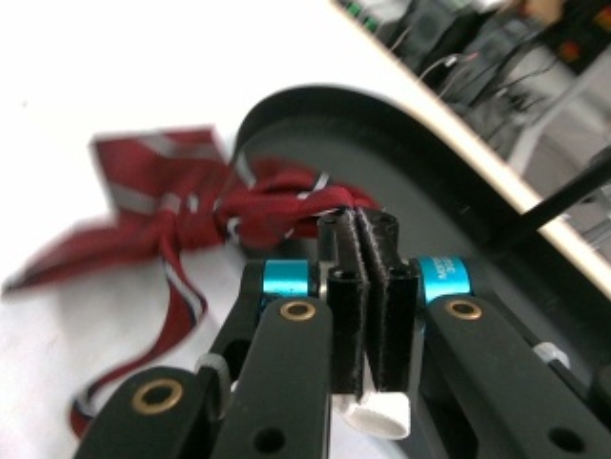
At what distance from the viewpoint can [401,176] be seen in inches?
11.03

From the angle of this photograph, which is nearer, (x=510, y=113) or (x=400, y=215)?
(x=400, y=215)

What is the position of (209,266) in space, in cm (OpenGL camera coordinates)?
(-4.5, -1.8, -19.7)

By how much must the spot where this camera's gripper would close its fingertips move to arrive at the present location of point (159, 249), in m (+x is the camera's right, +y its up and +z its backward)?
(-0.071, -0.002, -0.063)

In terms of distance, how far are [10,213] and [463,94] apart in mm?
1671

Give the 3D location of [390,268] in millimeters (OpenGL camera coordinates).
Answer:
(17, -8, -83)

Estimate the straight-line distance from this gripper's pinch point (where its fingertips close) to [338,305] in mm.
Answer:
31

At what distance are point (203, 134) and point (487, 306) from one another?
17.0cm

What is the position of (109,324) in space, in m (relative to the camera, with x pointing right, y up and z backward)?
(-0.079, -0.038, -0.167)

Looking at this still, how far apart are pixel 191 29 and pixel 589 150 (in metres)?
2.15

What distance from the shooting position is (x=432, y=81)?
1566 millimetres

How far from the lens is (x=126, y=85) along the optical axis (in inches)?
9.58

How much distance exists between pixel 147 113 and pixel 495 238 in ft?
0.74

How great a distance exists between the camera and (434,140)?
10.62 inches

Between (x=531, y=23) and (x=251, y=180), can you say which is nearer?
(x=251, y=180)

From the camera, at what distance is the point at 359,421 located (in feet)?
0.33

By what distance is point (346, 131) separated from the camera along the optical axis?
284mm

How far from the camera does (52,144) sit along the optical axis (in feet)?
0.67

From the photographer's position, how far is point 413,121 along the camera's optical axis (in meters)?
0.27

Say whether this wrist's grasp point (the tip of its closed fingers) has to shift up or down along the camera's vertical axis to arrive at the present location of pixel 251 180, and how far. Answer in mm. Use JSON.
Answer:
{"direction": "up", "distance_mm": 29}

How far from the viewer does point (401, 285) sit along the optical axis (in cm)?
8.1

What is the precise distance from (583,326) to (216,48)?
0.988 feet

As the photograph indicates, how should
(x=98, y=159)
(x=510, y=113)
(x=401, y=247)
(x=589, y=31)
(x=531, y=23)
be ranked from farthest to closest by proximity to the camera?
(x=589, y=31)
(x=510, y=113)
(x=531, y=23)
(x=401, y=247)
(x=98, y=159)

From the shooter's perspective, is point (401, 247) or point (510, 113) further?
point (510, 113)

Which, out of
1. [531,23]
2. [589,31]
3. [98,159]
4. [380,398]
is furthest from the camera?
[589,31]

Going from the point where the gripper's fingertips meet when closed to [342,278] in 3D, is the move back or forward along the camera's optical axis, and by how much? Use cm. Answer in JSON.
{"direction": "back", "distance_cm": 2.8}

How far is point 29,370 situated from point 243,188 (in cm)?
10.8
